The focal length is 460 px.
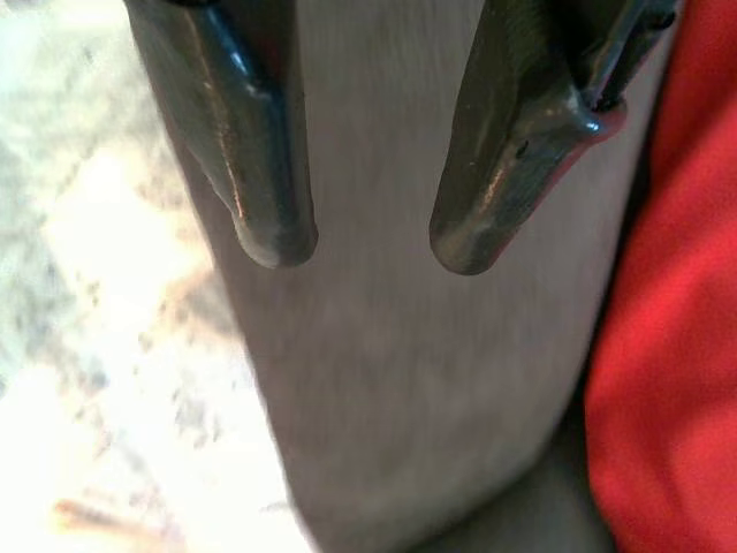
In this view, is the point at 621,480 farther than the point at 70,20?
No

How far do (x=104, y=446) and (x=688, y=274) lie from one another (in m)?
1.338

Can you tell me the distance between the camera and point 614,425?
37.0 centimetres

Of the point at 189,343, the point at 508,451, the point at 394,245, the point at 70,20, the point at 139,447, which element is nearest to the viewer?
the point at 394,245

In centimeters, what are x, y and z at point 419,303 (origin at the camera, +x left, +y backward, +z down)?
(-2.6, -24.7, 1.5)

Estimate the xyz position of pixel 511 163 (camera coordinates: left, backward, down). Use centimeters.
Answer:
(-2.0, -6.4, -1.6)

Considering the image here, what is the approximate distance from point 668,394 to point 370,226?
0.262m

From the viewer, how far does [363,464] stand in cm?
33.9

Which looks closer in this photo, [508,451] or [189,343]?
[508,451]

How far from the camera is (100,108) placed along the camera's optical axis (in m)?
0.689

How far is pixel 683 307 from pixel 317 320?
0.239 m

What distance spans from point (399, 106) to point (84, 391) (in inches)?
45.12

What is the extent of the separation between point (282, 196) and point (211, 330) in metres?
0.965

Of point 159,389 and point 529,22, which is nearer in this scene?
point 529,22

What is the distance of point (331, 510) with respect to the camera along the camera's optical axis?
0.394m

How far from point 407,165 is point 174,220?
0.712m

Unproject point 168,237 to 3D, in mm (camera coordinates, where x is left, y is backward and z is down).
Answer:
(370, -827, -67)

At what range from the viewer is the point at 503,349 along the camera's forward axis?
11.44 inches

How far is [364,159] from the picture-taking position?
0.194 meters

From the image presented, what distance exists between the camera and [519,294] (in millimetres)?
266

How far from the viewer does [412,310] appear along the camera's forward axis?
0.248 m

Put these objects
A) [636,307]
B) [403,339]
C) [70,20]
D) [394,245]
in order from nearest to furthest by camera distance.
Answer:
[394,245], [403,339], [636,307], [70,20]

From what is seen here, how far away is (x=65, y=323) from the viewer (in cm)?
92.2
